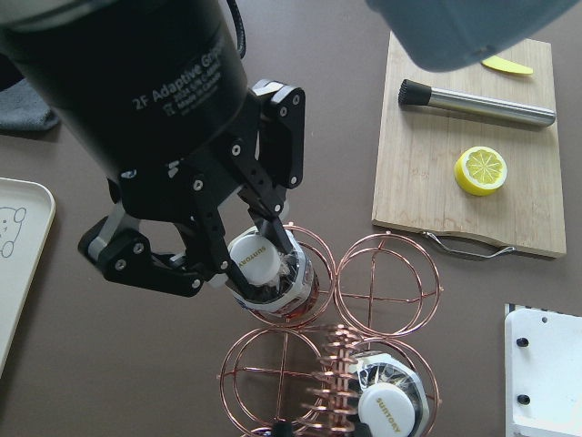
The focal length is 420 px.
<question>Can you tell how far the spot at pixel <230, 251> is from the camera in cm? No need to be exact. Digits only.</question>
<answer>32</answer>
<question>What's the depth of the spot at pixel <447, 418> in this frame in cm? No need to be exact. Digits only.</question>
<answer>45</answer>
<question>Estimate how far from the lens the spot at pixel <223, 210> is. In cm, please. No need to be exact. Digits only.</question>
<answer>51</answer>
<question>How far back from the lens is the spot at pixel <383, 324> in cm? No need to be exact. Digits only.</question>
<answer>48</answer>
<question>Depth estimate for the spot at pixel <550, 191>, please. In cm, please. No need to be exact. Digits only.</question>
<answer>54</answer>
